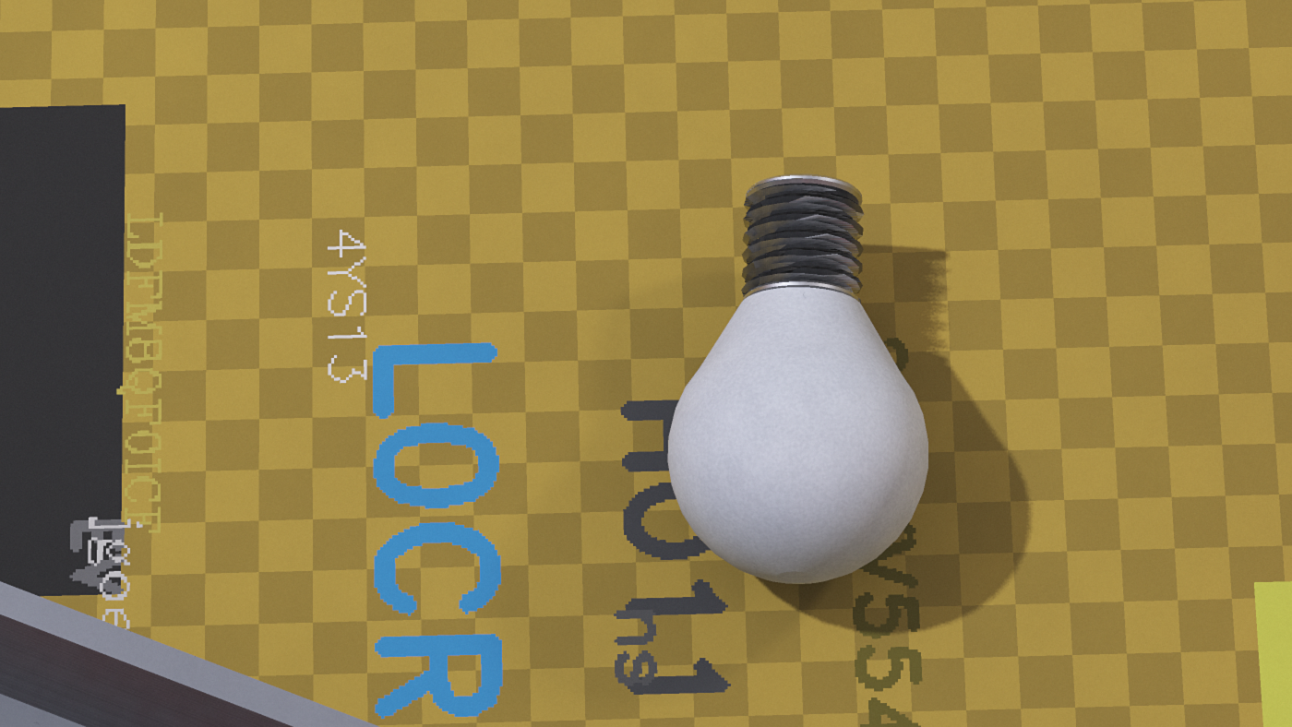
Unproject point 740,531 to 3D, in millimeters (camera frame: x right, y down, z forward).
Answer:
(20, 35, 1064)

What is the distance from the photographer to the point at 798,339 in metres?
1.069

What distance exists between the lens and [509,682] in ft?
3.594

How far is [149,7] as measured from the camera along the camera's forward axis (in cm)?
114.7

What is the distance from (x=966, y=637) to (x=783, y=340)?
80mm

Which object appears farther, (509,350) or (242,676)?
(509,350)

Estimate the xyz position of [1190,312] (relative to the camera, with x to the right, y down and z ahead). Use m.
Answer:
(0.118, -0.011, 1.121)

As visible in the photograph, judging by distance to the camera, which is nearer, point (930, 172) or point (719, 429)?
point (719, 429)

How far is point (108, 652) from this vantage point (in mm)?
1021

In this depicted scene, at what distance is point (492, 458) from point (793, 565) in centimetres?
8.0

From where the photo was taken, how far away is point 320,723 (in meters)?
1.015

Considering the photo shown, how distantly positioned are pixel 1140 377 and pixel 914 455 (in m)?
0.072

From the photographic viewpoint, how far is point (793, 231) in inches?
42.84

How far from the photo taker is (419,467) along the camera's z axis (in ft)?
3.647

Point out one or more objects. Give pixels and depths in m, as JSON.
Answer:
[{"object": "bulb", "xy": [799, 402], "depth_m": 1.058}]

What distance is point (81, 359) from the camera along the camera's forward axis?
1120 millimetres

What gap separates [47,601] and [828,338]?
0.563ft
